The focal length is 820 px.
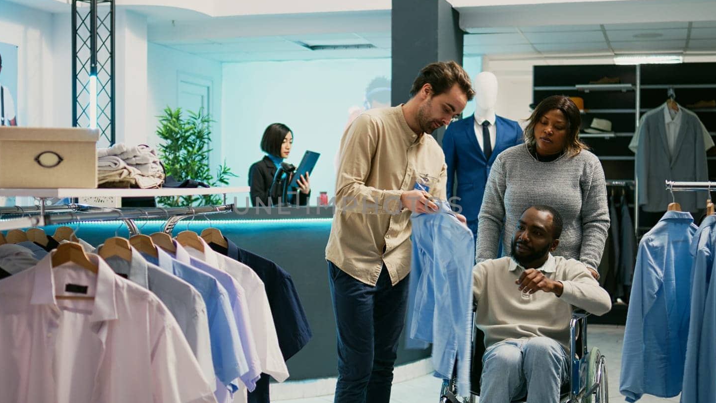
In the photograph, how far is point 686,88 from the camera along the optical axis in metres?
7.90

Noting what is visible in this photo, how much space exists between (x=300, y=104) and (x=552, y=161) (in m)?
7.38

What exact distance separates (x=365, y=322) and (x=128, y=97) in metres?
4.60

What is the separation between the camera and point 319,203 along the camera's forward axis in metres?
7.30

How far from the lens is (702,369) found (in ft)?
10.2

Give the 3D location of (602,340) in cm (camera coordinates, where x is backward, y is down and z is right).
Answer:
(-655, 110, 194)

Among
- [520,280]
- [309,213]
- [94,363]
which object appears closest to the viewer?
[94,363]

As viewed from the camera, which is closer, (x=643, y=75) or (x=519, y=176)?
(x=519, y=176)

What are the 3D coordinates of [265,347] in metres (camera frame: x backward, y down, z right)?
(-2.43, 0.43, -0.28)

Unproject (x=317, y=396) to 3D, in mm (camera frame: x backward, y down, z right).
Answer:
(-4687, 1112, -233)

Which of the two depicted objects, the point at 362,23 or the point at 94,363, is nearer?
the point at 94,363

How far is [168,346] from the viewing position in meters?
2.03

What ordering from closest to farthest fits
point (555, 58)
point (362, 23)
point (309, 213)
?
point (309, 213) < point (362, 23) < point (555, 58)

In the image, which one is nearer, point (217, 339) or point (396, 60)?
point (217, 339)

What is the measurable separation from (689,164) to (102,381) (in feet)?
20.6

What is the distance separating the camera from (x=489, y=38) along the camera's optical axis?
26.7 ft

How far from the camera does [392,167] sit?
2893 mm

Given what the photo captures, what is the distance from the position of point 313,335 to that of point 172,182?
214 centimetres

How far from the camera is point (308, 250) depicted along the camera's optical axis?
4.62 m

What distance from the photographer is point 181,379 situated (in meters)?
2.04

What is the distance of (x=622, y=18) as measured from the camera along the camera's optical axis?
255 inches

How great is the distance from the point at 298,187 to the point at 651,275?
8.06 ft

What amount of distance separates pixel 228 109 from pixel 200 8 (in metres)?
3.56
